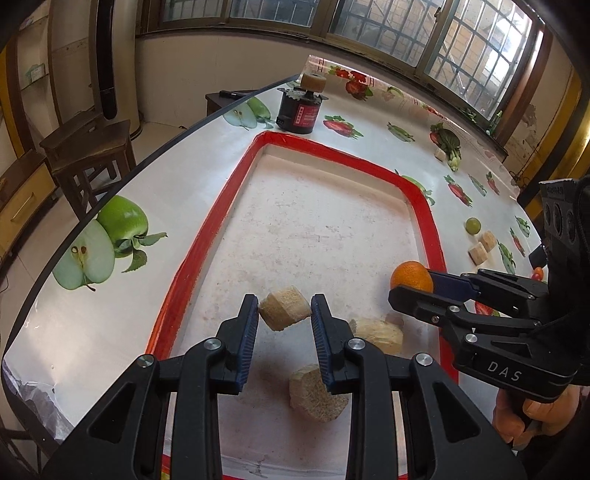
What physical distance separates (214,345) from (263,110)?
12.87 inches

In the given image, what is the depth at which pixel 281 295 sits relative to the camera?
0.115 meters

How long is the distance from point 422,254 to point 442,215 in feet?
0.395

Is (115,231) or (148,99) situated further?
(148,99)

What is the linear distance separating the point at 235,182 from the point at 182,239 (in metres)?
0.064

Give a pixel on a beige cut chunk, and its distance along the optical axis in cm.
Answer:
(285, 312), 11.2 cm

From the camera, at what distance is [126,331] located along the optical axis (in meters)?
0.114

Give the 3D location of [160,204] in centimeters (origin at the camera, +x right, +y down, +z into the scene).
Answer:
(-10.4, -3.2, 17.1)

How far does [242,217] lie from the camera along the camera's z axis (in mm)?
190

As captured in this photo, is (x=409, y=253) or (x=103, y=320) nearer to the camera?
(x=103, y=320)

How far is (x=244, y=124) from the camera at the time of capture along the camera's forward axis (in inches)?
10.72

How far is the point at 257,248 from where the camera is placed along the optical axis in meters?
0.174

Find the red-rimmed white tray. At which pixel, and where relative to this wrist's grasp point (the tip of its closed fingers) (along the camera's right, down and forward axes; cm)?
(207, 236), offset (-5.1, -3.8, 1.6)

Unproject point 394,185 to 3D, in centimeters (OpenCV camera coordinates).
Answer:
(13.6, -6.9, 24.8)

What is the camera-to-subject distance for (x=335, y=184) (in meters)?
0.243

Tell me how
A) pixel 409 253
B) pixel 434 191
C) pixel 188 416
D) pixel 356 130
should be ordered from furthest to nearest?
pixel 356 130
pixel 434 191
pixel 409 253
pixel 188 416

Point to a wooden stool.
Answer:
(89, 155)

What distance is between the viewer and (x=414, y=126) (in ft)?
1.580

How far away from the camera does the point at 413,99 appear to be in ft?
1.328

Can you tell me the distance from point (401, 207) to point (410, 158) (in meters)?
0.183
